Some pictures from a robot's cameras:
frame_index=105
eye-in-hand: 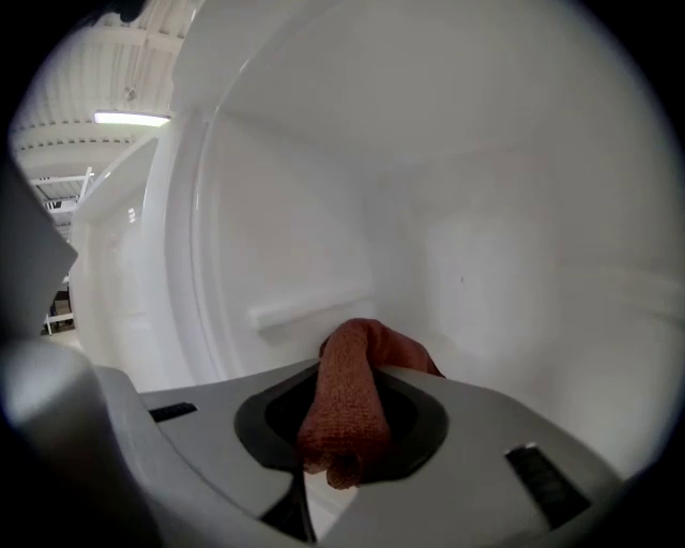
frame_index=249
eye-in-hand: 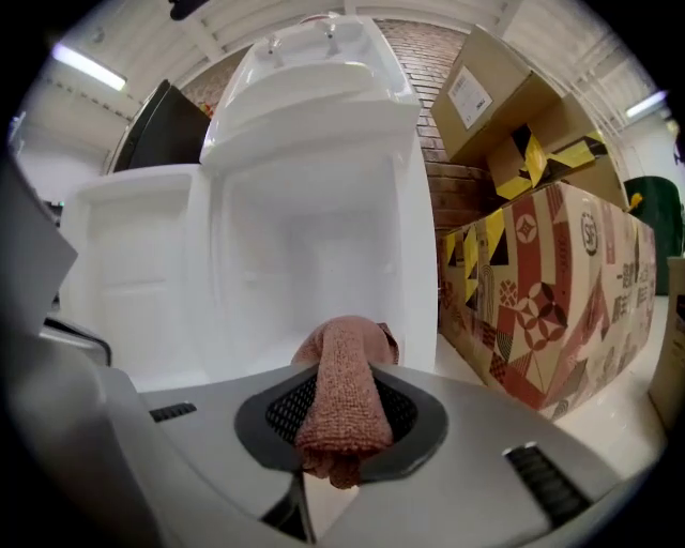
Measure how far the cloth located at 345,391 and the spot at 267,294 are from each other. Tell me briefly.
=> Around 260 mm.
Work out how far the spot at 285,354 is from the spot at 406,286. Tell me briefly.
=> roughly 232 mm
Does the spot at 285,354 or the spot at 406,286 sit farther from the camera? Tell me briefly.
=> The spot at 285,354 is the farther one.
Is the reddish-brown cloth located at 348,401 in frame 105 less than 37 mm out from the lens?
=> No
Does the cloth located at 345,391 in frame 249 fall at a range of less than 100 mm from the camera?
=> Yes
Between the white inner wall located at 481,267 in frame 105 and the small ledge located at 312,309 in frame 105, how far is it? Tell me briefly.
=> Close to 158 mm.
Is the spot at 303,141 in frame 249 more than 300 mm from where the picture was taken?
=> No
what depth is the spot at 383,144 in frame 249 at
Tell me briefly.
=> Depth: 166 mm.
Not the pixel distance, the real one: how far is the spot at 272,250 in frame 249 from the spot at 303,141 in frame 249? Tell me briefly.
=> 194 mm or so.
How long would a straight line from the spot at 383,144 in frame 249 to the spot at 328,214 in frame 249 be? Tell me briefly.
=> About 195 mm apart.
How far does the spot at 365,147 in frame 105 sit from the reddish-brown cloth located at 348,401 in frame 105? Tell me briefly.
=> Just about 183 mm.
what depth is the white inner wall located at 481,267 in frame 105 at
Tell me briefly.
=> The depth is 126 mm.
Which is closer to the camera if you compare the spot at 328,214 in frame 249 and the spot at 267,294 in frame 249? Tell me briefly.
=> The spot at 267,294 in frame 249 is closer to the camera.
